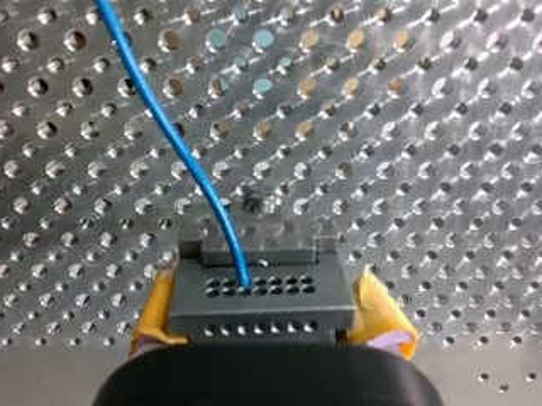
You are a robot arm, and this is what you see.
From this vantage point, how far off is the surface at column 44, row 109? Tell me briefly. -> The camera sees the surface at column 44, row 109 at a depth of 23.3cm.
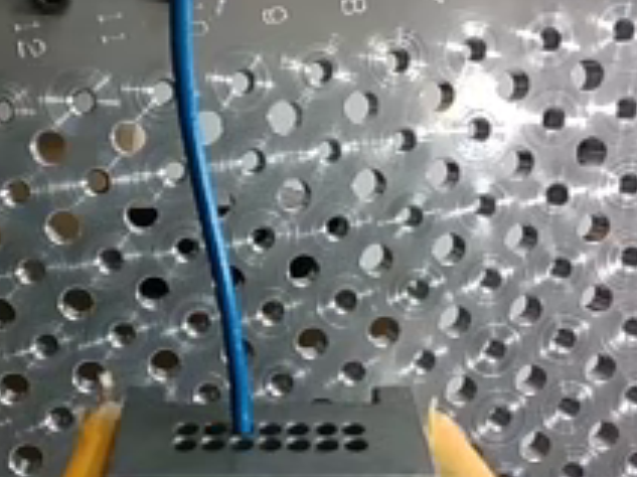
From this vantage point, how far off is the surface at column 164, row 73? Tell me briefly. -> The camera sees the surface at column 164, row 73 at a depth of 22.7cm.
